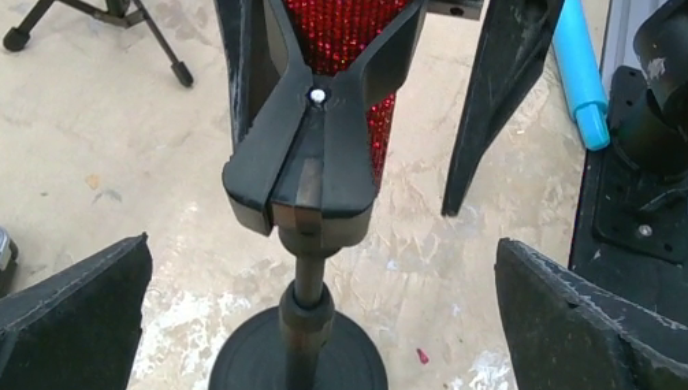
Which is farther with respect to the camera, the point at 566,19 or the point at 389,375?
the point at 566,19

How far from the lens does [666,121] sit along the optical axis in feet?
1.375

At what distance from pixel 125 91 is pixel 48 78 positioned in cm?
6.6

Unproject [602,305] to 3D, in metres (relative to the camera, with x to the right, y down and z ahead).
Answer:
(0.043, 0.018, 0.099)

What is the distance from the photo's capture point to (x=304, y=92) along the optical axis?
0.477ft

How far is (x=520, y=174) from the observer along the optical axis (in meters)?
0.482

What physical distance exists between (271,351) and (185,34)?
0.307 meters

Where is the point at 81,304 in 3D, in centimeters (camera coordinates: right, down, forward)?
(-4.8, 2.0, 11.0)

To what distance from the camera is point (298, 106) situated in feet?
0.472

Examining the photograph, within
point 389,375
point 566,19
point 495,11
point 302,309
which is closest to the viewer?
point 495,11

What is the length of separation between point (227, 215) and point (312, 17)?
0.303m

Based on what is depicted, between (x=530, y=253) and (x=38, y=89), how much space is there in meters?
0.473

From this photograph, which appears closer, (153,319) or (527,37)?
(527,37)

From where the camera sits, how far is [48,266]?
404 mm

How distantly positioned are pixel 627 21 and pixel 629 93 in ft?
0.389

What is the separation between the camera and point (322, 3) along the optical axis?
14.6 cm

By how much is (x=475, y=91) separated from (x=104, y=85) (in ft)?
1.277

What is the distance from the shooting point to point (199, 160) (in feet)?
1.511

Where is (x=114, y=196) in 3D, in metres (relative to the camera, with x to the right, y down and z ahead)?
(-0.169, 0.001, 0.436)

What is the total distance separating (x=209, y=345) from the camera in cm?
38.5

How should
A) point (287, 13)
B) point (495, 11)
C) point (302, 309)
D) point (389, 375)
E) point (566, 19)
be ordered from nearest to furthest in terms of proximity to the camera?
point (287, 13), point (495, 11), point (302, 309), point (389, 375), point (566, 19)

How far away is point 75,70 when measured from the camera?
499 mm

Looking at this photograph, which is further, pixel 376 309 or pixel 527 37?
pixel 376 309
